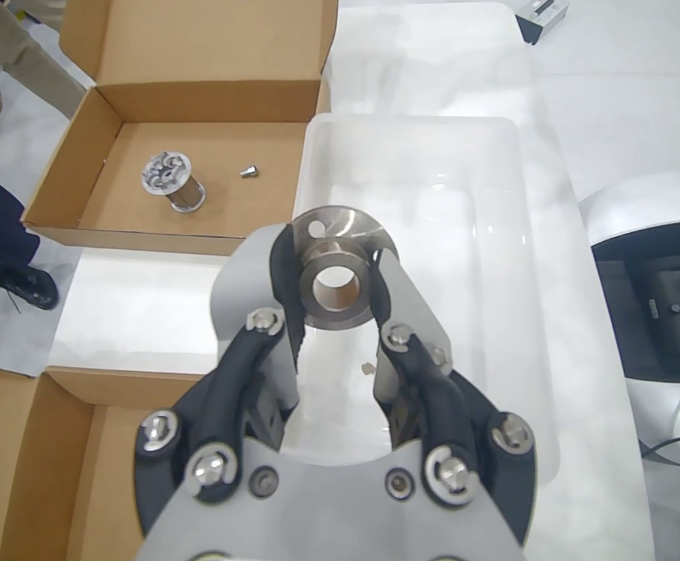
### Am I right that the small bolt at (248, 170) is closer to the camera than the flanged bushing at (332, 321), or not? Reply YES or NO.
NO.

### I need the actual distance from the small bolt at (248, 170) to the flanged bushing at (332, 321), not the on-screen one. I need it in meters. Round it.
Straight line: 0.32 meters.

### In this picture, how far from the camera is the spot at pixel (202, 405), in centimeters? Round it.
8 centimeters, roughly.

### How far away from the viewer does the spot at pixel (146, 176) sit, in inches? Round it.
Approximately 13 inches.

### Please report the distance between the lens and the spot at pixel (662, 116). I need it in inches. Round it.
Approximately 43 inches.

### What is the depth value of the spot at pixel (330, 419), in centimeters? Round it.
31 centimeters or so.

